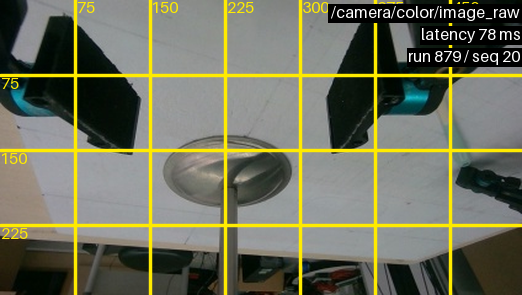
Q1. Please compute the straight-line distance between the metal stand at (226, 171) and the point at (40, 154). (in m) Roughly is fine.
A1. approx 0.18 m

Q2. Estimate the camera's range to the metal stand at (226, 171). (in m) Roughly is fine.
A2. About 0.29 m.

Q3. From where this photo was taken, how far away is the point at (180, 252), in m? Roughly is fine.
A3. Maybe 1.16 m.

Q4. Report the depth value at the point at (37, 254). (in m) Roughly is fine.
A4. The camera is 2.07 m from the point at (37, 254).

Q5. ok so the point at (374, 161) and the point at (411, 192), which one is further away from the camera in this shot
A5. I'd go with the point at (411, 192).

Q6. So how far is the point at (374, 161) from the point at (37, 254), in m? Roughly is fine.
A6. Around 2.69 m, point to point.

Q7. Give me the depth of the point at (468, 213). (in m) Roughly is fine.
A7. 0.46 m from the camera.

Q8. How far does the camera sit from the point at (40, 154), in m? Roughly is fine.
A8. Depth: 0.26 m.

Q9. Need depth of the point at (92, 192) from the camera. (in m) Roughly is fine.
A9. Maybe 0.32 m.

